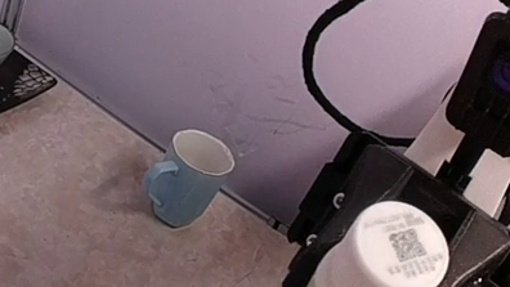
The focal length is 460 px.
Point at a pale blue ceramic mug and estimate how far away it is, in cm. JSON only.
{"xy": [182, 185], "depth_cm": 53.7}
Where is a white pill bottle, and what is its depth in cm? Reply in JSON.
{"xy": [390, 260], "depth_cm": 9.1}
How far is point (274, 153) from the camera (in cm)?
73.1
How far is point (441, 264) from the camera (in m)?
0.091
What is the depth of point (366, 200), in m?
0.143
